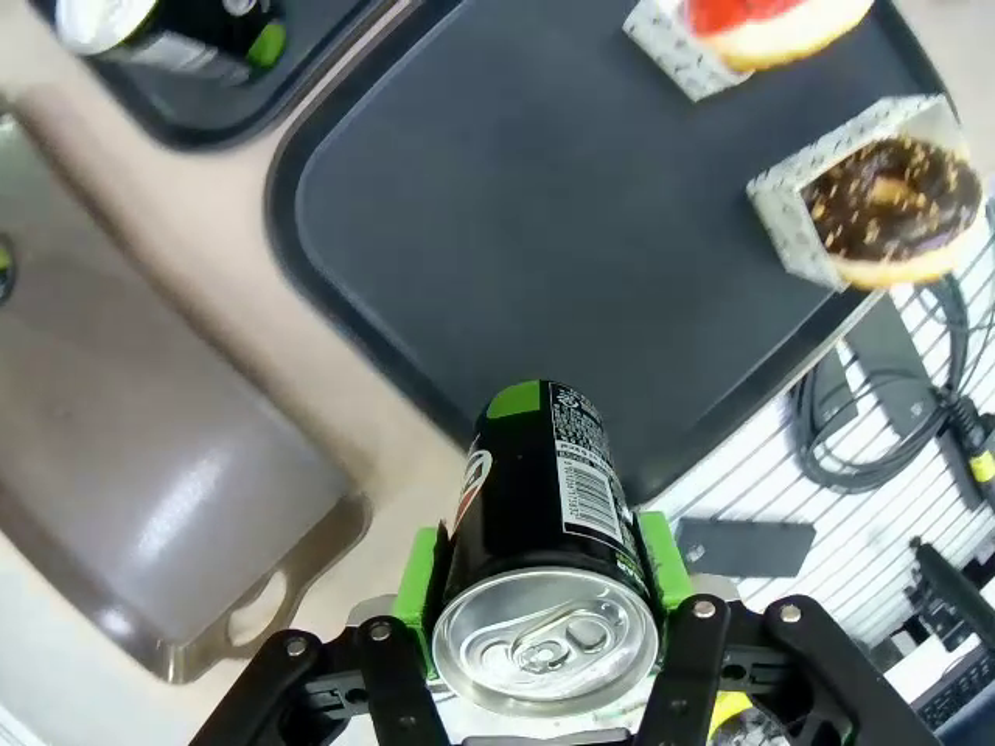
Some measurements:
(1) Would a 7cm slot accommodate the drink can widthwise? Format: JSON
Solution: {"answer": true}
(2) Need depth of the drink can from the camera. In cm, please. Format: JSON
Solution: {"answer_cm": 11.9}
